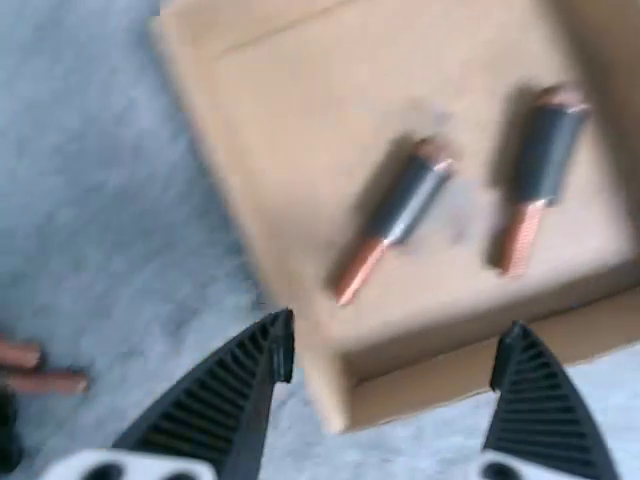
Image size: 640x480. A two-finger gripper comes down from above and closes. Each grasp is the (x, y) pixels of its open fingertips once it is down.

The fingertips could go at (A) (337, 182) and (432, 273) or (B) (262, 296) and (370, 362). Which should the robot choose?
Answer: A

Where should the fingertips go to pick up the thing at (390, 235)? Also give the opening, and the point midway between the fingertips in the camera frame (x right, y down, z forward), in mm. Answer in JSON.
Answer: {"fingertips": [[347, 199], [432, 252]], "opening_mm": 39, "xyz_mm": [23, -6, 178]}

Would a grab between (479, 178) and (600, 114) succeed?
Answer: Yes

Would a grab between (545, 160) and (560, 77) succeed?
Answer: No

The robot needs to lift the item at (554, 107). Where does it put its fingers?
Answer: [[483, 172], [581, 196]]

